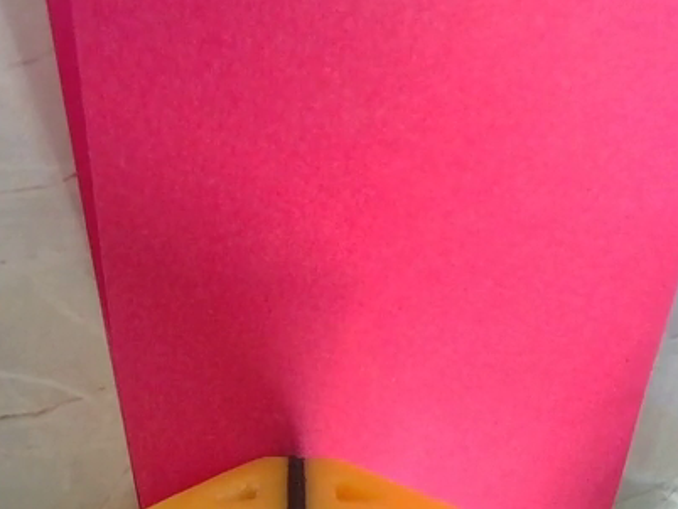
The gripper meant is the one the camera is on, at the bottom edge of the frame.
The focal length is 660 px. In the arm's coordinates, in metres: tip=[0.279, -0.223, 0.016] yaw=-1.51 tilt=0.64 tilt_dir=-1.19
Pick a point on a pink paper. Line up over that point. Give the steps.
Pink paper: at (400, 91)
Spot straight below the gripper: (288, 487)
Error right in the image ~ 0.015 m
Error up in the image ~ 0.054 m
Image right, in the arm's axes = (cos(yaw), sin(yaw)) = (cos(-1.51), sin(-1.51)) = (0.061, -0.998)
Image up, in the arm's axes = (-sin(yaw), cos(yaw)) = (0.998, 0.061)
Move = error right * image right + error up * image up = 0.015 * (0.061, -0.998) + 0.054 * (0.998, 0.061) = (0.055, -0.012) m
New position = tip + move = (0.279, -0.223) + (0.055, -0.012) = (0.334, -0.235) m
Length of the move = sqrt(0.055**2 + (-0.012)**2) = 0.056 m
Already lined up (within 0.02 m)? 0.056 >= 0.02, so no
